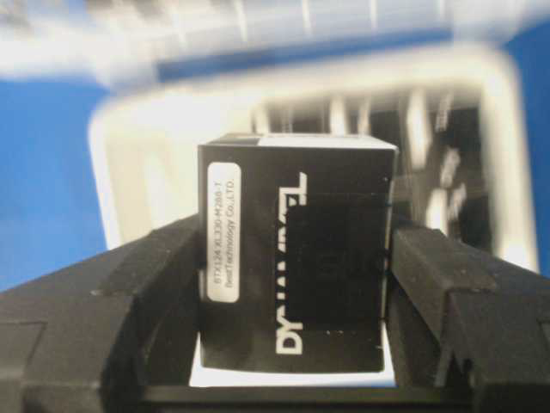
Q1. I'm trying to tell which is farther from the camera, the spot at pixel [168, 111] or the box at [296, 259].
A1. spot at pixel [168, 111]

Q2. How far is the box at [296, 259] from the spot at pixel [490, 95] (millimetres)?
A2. 263

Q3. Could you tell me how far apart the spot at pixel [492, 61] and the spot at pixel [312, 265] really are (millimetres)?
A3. 273

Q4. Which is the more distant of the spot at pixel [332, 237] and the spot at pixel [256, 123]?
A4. spot at pixel [256, 123]

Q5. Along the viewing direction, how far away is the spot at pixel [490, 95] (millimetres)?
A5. 349

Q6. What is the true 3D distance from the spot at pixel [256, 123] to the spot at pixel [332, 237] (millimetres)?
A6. 246

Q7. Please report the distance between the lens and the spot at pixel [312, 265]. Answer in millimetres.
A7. 136

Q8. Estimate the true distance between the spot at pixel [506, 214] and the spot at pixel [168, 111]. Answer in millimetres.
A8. 232

